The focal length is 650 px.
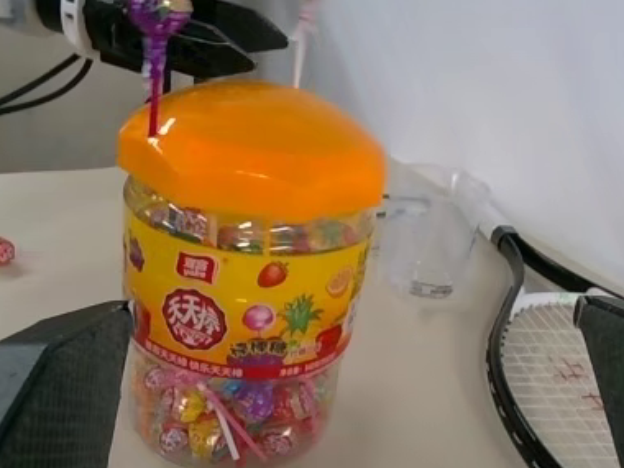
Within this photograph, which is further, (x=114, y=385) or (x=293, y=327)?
(x=293, y=327)

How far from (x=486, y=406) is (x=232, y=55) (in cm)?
28.0

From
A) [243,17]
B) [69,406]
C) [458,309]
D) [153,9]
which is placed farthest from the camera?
[458,309]

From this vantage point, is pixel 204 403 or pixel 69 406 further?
pixel 204 403

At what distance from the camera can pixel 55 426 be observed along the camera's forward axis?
70 millimetres

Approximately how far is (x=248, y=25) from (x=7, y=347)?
338 mm

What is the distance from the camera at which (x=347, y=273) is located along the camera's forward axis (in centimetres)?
32.4

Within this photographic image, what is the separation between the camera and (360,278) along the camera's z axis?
343 millimetres

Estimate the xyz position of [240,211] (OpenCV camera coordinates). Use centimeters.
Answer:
(-3.1, -1.0, 28.5)

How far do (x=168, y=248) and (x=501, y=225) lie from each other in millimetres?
467

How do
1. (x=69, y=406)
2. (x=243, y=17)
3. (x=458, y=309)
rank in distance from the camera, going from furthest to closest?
(x=458, y=309), (x=243, y=17), (x=69, y=406)

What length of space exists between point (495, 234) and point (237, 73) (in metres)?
0.395

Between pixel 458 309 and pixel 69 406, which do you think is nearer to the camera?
pixel 69 406

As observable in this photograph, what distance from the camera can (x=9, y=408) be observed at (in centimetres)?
6.4

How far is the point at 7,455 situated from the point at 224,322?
9.76 inches

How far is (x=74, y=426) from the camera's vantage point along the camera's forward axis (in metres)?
0.076

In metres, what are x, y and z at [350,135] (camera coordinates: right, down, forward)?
(0.019, -0.048, 0.318)

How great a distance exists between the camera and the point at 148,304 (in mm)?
319

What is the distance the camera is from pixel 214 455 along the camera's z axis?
0.348 m

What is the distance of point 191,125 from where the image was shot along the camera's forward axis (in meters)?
0.292

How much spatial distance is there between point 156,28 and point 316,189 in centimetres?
9.5

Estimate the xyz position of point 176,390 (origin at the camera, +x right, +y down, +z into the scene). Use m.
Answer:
(-0.071, 0.081, 0.335)

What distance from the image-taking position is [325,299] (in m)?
0.320
